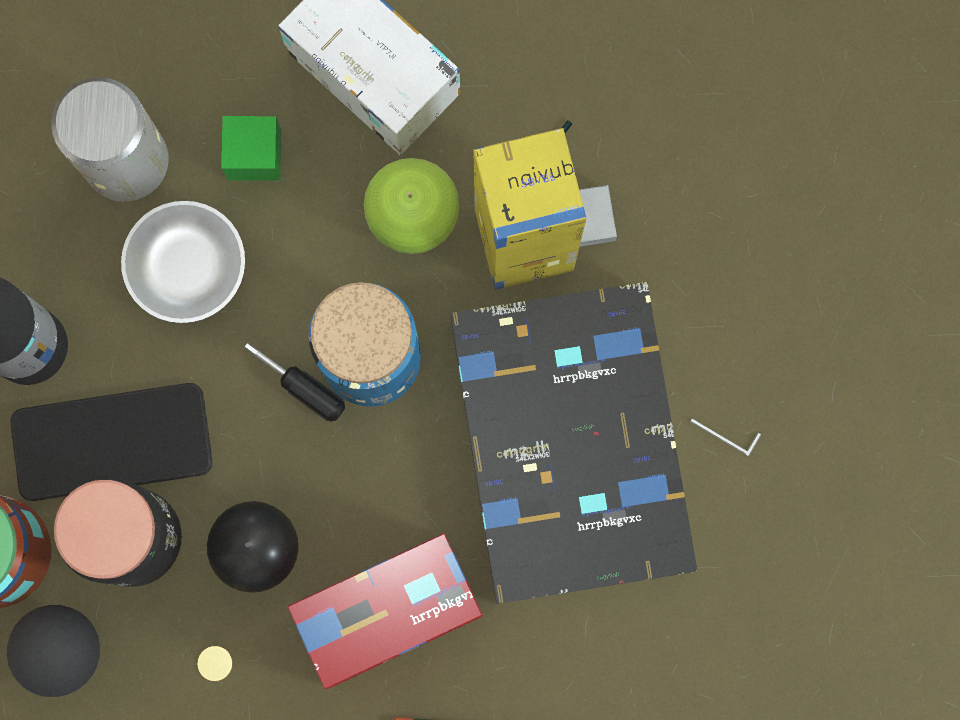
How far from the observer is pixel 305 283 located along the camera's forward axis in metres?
1.544

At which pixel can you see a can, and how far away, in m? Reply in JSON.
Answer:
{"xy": [110, 139], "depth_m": 1.434}

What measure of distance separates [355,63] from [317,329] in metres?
0.219

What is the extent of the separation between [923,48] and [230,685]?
0.719 metres

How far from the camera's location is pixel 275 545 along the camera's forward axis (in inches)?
57.34

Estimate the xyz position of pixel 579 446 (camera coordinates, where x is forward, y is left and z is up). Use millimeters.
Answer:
(1495, -73, -64)

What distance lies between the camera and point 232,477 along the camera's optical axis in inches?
59.99

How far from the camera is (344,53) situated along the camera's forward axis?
1.496 meters

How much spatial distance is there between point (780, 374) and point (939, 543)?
173 millimetres

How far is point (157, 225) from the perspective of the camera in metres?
1.539

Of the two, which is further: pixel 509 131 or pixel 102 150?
pixel 509 131

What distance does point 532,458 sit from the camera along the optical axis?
1.494 metres

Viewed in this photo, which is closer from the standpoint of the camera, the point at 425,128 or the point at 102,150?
the point at 102,150

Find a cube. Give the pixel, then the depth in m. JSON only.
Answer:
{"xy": [251, 148], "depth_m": 1.517}

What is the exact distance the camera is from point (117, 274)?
1545 mm

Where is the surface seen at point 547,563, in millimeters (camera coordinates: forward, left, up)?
(1484, -49, -149)

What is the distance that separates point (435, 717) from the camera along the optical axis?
4.920 ft

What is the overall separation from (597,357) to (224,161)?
31.5 centimetres
